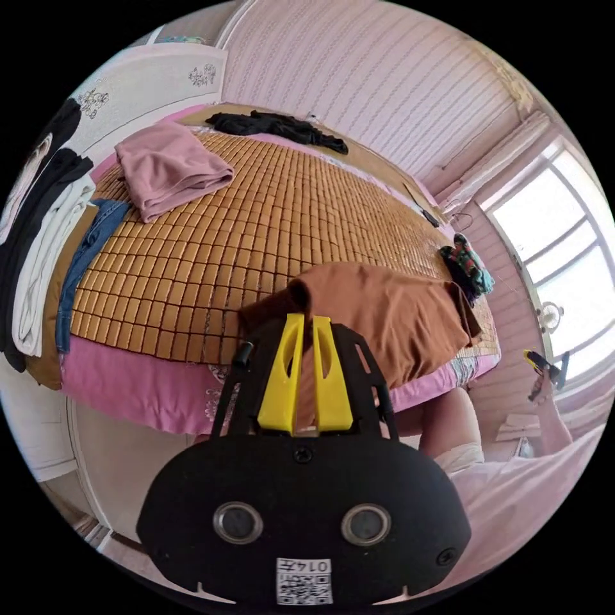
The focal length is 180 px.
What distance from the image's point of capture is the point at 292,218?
371 mm

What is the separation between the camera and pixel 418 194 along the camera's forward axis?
3.483 ft

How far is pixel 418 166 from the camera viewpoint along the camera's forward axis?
1.30 meters

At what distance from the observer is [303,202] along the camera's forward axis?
0.41 m

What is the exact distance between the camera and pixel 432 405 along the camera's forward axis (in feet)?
1.46

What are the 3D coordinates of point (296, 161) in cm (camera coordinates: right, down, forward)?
(-4.4, -54.2, 50.7)

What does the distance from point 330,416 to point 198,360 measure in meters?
0.21

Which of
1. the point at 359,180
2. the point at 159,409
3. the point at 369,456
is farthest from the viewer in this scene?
the point at 359,180

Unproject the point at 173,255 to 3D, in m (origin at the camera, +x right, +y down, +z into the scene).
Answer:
(-0.219, -0.093, 0.234)

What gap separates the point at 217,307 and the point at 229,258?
87mm

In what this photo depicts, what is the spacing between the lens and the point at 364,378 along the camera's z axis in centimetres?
7.8

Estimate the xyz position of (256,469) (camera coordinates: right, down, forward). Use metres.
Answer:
(-0.016, 0.047, 0.040)

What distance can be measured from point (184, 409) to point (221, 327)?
0.12 meters

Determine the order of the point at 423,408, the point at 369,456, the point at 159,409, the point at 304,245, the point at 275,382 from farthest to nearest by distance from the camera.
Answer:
1. the point at 423,408
2. the point at 304,245
3. the point at 159,409
4. the point at 275,382
5. the point at 369,456

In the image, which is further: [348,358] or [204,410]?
[204,410]

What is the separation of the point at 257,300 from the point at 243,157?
19.61 inches

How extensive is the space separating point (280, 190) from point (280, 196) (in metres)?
0.03

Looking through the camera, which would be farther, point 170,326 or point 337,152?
point 337,152

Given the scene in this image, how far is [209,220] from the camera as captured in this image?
0.28 meters

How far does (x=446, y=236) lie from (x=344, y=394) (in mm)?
1396

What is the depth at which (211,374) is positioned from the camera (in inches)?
8.16

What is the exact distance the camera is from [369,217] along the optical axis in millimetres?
526
